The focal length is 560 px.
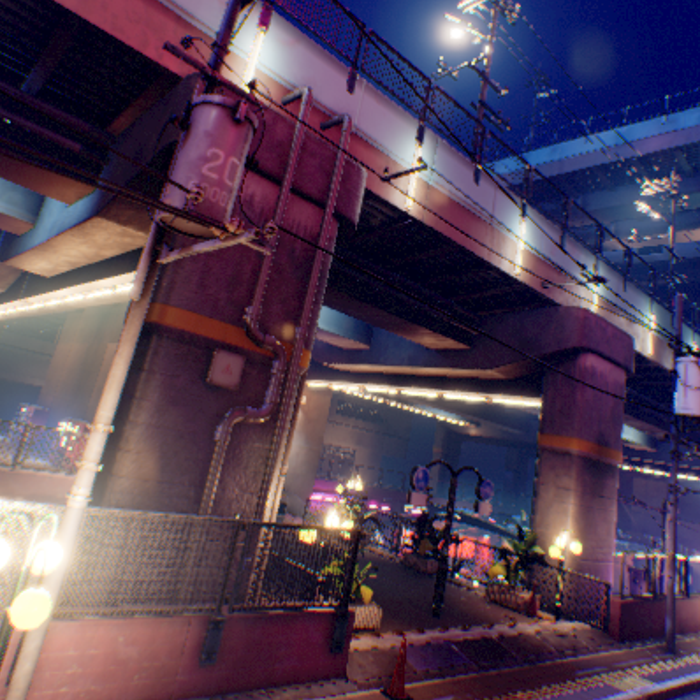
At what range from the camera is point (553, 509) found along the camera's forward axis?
1832 centimetres

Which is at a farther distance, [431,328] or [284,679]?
[431,328]

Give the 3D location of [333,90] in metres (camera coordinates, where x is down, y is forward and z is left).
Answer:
(-5.99, 12.18, 0.38)

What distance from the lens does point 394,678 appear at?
31.6ft

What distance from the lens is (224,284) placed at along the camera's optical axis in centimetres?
974

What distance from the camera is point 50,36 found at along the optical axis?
9793 mm

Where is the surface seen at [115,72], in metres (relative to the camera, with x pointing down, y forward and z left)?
(-5.57, 10.59, 4.69)

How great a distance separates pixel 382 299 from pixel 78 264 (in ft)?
30.5

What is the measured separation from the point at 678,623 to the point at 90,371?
26.6 meters

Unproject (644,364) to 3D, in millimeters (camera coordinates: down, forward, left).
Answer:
(470, 24916, -12917)

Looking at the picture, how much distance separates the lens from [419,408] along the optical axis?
5233cm

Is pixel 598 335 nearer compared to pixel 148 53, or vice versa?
pixel 148 53

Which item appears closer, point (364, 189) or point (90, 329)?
point (364, 189)

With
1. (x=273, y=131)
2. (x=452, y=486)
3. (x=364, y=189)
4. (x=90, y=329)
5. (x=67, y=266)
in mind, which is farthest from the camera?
(x=90, y=329)

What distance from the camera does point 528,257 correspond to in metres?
17.6

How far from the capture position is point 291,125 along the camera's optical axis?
10481 mm

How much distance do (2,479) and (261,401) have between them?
9.87m

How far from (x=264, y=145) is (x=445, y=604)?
1221 cm

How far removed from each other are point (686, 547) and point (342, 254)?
160ft

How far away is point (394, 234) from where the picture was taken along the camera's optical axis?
1593 cm

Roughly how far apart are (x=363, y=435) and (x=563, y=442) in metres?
52.3

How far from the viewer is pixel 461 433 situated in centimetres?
6161

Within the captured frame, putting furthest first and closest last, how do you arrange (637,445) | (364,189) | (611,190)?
(637,445) > (611,190) > (364,189)
